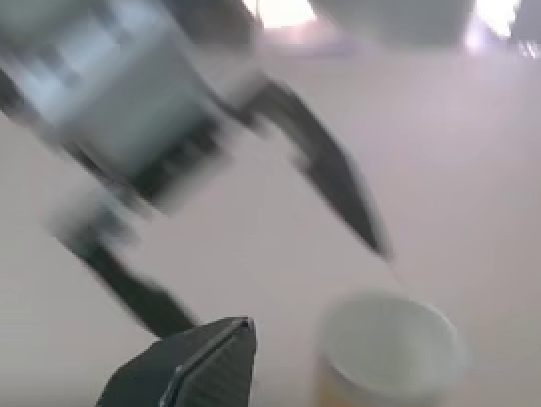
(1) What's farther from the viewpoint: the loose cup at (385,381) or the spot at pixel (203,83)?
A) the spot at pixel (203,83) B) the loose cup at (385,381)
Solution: B
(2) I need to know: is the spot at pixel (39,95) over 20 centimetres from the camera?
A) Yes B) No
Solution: A
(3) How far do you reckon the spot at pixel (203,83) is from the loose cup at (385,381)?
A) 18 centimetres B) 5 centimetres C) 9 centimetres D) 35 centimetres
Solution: A
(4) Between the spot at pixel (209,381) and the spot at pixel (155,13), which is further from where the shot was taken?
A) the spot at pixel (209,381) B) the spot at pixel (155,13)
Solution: B
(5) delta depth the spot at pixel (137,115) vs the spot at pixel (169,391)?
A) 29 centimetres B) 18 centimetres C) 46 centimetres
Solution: B
